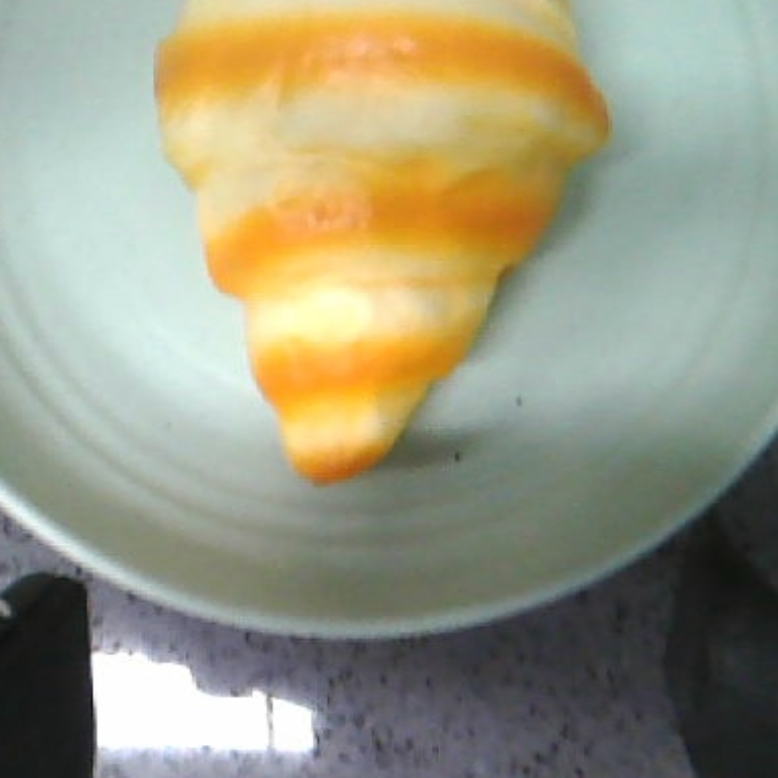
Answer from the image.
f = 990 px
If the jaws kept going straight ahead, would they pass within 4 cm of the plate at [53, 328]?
no
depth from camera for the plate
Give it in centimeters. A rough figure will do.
20
